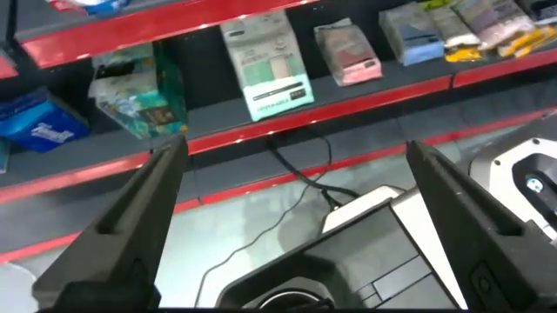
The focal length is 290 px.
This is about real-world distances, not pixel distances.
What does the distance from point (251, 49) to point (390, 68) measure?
395 mm

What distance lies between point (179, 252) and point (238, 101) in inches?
27.47

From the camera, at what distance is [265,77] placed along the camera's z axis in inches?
28.50

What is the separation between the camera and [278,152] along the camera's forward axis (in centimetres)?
109.4

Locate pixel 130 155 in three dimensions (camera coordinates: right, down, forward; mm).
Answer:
(-369, -11, 726)

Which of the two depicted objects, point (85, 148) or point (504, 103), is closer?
point (85, 148)

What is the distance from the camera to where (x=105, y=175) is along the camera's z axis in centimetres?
74.0

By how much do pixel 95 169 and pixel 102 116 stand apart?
0.149m

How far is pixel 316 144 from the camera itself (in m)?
1.125

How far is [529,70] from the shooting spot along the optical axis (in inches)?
47.59

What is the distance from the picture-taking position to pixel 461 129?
3.781 feet

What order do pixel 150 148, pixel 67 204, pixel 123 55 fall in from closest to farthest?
pixel 123 55 → pixel 150 148 → pixel 67 204

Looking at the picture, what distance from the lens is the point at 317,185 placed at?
3.742ft

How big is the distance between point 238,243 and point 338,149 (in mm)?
539

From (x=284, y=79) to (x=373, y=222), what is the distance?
0.516 m

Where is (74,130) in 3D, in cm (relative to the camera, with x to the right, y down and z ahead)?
(-51.2, -7.2, 72.6)

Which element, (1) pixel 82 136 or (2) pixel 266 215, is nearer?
(1) pixel 82 136

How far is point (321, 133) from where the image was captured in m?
1.136

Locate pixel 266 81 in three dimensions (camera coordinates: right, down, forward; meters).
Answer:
(-0.027, -0.197, 0.726)

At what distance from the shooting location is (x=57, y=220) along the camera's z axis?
100.6cm

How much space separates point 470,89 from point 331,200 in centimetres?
74.0

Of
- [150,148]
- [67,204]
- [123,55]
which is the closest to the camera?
[123,55]

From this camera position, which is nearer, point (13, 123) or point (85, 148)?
point (13, 123)
